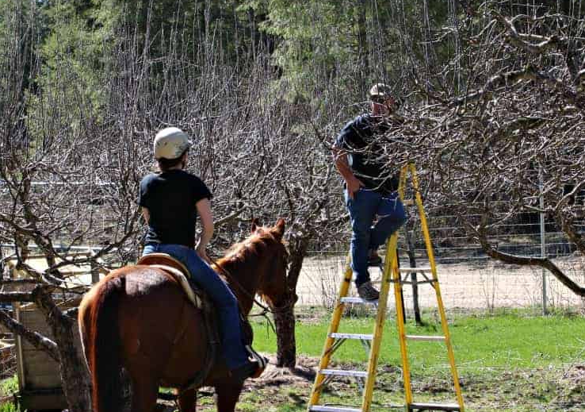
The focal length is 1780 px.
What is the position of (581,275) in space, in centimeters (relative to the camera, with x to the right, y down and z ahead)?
(666, 159, 4094)

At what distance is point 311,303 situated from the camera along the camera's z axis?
133 ft

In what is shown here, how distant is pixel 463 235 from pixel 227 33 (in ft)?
27.7

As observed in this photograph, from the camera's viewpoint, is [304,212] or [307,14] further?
[307,14]

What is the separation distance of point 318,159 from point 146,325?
47.3 ft

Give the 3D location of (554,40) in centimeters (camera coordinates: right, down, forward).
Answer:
(196, -124, 1329)

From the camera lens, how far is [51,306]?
16.4 metres

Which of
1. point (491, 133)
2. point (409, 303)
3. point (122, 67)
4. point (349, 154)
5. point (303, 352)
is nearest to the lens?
point (491, 133)

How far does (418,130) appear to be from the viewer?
1318cm

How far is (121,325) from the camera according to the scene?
12.4 m

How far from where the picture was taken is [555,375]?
23.3 metres

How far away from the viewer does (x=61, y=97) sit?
76.3 feet

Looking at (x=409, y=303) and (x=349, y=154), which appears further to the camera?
(x=409, y=303)

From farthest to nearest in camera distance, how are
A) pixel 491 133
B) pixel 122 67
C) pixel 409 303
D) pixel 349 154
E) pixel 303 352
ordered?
pixel 409 303 → pixel 303 352 → pixel 122 67 → pixel 349 154 → pixel 491 133

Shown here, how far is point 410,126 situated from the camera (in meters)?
13.3

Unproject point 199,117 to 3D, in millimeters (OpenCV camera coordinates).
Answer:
(-1239, -1181, 23754)

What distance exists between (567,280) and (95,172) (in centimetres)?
634

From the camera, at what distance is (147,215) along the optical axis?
1379cm

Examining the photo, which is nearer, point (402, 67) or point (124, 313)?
point (124, 313)

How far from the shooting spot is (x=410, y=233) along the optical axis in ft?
110

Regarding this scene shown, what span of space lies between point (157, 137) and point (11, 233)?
117 inches

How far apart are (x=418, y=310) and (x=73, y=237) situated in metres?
13.7

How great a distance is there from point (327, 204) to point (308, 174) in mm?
1463
